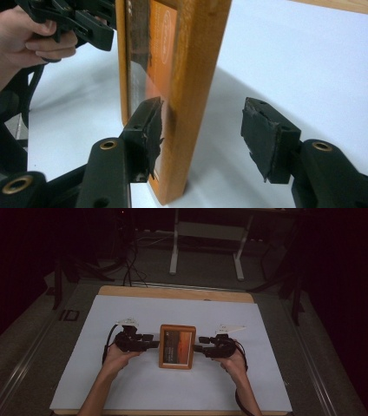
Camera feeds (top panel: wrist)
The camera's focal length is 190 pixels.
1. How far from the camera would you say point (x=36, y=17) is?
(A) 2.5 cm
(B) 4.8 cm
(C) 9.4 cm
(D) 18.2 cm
(D)
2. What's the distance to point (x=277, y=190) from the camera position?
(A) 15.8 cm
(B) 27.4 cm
(A)
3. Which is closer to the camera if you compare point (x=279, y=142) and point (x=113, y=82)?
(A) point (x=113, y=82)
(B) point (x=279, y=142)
(B)
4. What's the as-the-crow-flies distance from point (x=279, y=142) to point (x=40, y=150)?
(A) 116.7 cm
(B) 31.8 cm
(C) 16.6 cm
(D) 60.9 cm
(B)
